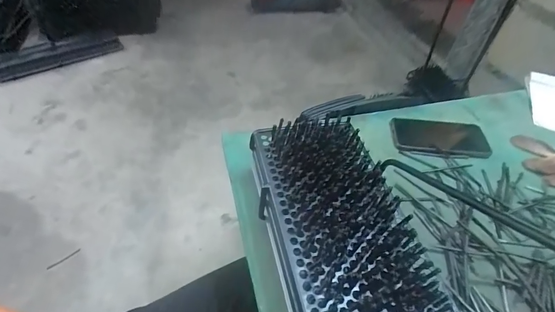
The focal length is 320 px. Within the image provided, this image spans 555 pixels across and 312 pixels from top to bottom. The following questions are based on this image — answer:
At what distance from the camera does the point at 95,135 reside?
1391 mm

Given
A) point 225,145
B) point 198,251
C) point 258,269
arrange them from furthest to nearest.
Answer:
point 198,251, point 225,145, point 258,269

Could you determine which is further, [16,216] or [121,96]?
[121,96]

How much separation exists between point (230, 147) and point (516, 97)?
0.608 metres

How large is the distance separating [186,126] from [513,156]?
3.832ft

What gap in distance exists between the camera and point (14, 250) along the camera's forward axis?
107.5cm

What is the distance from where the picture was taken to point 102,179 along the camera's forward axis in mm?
1294

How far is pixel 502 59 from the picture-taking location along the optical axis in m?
1.155

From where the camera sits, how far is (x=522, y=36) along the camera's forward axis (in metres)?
1.073

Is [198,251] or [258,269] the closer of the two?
[258,269]

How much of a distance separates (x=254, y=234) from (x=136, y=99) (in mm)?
1262

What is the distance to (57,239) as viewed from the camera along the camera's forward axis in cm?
112.3

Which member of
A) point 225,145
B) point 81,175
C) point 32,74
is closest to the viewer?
point 225,145

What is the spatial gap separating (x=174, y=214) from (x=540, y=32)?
53.21 inches

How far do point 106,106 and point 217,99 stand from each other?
494 mm

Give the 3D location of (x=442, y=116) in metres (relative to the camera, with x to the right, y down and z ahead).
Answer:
(0.318, -0.076, 0.616)

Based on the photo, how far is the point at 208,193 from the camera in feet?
3.804

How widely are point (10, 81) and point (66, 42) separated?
0.344m

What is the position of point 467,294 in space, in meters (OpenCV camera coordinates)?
(0.227, 0.166, 0.382)

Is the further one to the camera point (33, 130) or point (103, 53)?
point (103, 53)

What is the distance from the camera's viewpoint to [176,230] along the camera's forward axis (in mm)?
1101

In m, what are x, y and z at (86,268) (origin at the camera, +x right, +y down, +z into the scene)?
(-0.608, 0.359, 1.016)

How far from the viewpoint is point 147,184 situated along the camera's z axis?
119.8 cm
